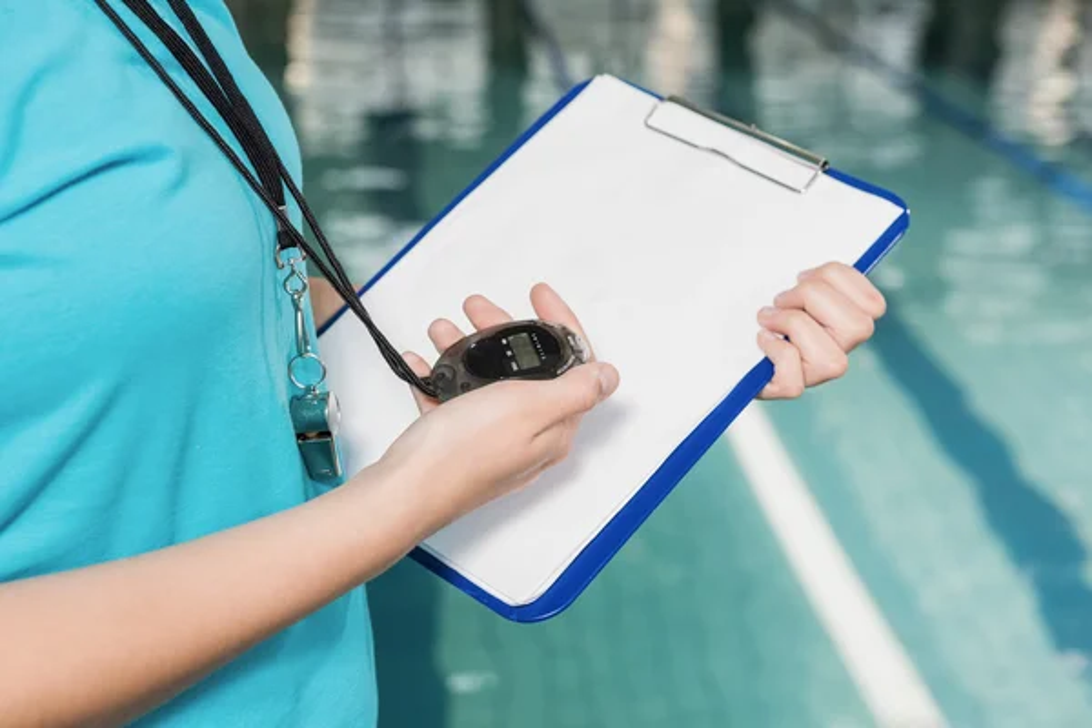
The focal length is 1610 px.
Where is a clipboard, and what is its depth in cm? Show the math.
Location: (616, 266)
Opposite edges: (414, 556), (758, 130)
Size in the image = sqrt((758 - 414)**2 + (556 - 130)**2) = 548 px
Real size ~ 31.5 cm
Distance = focal length * real size / size in the image = 1610 * 31.5 / 548 = 92.5 cm
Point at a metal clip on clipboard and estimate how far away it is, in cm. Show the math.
Location: (738, 144)
Opposite edges: (652, 110), (818, 175)
Size in the image = sqrt((818 - 652)**2 + (175 - 110)**2) = 178 px
Real size ~ 10.6 cm
Distance = focal length * real size / size in the image = 1610 * 10.6 / 178 = 95.9 cm
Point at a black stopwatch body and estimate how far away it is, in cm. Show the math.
Location: (506, 357)
Opposite edges: (432, 374), (581, 341)
Size in the image = sqrt((581 - 432)**2 + (374 - 341)**2) = 153 px
Real size ~ 7.8 cm
Distance = focal length * real size / size in the image = 1610 * 7.8 / 153 = 82.1 cm
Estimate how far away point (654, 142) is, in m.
0.980
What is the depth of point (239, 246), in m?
0.696
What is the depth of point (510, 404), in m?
0.747
